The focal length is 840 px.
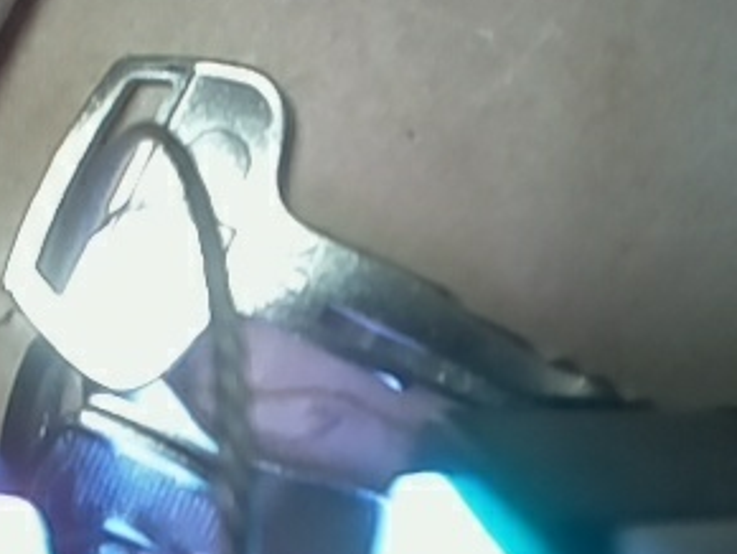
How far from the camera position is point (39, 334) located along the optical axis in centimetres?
7.2

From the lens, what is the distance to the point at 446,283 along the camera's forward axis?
71 mm

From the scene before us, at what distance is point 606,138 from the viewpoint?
7.1 cm

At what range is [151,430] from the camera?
0.072m

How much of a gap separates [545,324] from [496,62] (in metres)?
0.021

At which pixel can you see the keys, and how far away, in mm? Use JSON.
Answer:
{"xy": [158, 245], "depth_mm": 71}

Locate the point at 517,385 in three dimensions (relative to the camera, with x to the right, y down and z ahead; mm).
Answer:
(12, 9, 72)

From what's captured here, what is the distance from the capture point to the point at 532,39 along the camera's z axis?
0.230ft

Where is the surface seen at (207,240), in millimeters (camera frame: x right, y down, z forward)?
(-13, -3, 71)

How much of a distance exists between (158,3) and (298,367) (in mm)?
34

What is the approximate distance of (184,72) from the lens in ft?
0.232

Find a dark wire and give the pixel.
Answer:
[222, 418]

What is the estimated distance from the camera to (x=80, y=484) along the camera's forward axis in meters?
0.072

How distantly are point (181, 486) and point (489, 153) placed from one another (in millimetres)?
38

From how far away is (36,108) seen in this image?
2.80 inches
